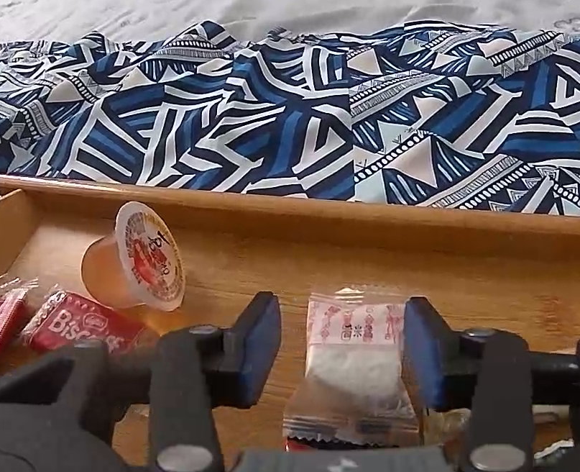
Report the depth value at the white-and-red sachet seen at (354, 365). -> 18.0 centimetres
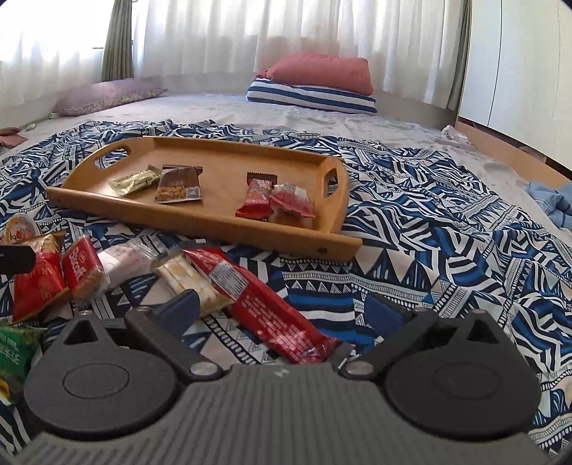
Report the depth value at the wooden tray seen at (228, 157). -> 41.8 centimetres
